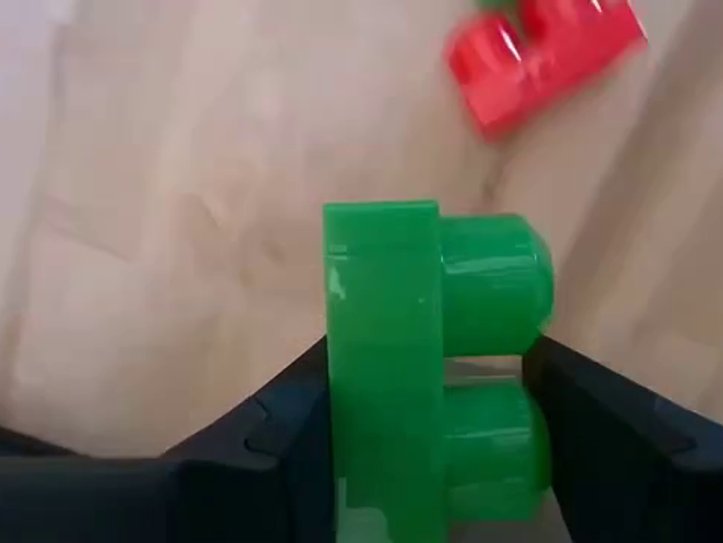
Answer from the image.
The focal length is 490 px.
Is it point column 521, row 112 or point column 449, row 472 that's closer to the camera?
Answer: point column 449, row 472
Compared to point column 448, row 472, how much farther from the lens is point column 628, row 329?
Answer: 0.146 metres
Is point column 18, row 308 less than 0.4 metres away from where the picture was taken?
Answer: yes
